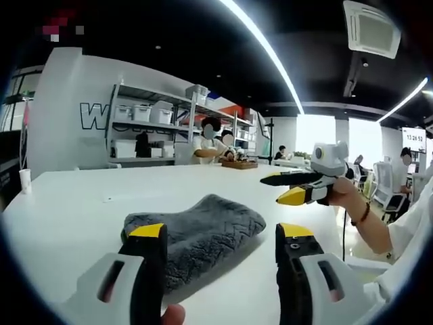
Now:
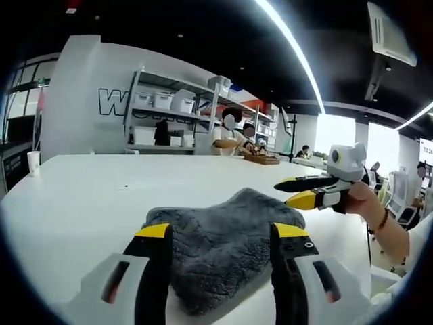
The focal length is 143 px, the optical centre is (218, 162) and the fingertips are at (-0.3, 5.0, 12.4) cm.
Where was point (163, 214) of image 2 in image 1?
[136, 218]
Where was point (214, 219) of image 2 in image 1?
[178, 221]
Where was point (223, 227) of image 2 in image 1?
[184, 228]
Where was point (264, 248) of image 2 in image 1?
[214, 243]
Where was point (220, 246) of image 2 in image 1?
[179, 243]
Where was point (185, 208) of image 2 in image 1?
[154, 213]
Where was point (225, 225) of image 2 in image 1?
[186, 226]
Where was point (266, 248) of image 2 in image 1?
[215, 243]
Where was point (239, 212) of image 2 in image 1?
[201, 215]
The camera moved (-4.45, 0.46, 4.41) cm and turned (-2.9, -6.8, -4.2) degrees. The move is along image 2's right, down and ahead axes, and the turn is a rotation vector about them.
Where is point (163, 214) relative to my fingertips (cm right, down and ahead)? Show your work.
Same point in image 1: (136, 218)
Lens distortion: too large to triangulate
Depth ≈ 18.2 cm
Right of the camera ≈ -7.9 cm
Down from the camera ≈ 7.3 cm
From the fingertips = (right, down, depth) - fingertips = (-7.9, 7.3, 18.2) - (-0.3, 5.0, 12.4) = (-7.6, 2.3, 5.8) cm
Between the fingers? no
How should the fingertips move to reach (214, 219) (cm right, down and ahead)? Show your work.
Same point in image 1: (178, 221)
Lens distortion: too large to triangulate
Depth ≈ 20.0 cm
Right of the camera ≈ -0.6 cm
Down from the camera ≈ 8.4 cm
From the fingertips = (right, down, depth) - fingertips = (-0.6, 8.4, 20.0) - (-0.3, 5.0, 12.4) = (-0.3, 3.4, 7.6) cm
Between the fingers? no
